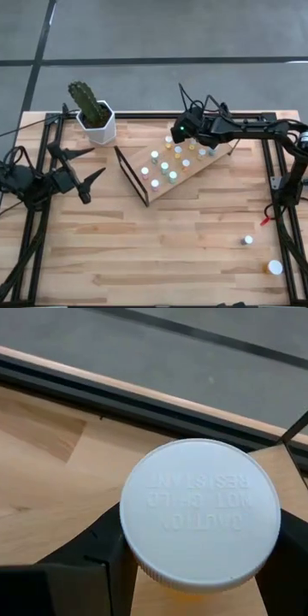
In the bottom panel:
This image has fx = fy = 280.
- Is point (52, 374) or is the white-capped bottle at pixel (200, 513) the farther one from the camera?
= point (52, 374)
- Please compare point (16, 544) and point (11, 417) and say which is nearer to the camera.
= point (16, 544)
- What distance is point (194, 364) from the camera at (centimetres)? Just the number.
= 141.8
- I want to know how far point (88, 343) is from the camera. Measure in centimetres. Just the number.
= 143.3
- How far back from the lens is point (126, 576) (centimetres)? Just the number.
= 7.6
- For this image, determine the depth of point (210, 346). Measure in centimetres. Just the number.
= 147.6
- How far is it from point (16, 544) over to the white-capped bottle at pixel (200, 513) (centimetres)? Just the number.
= 11.9
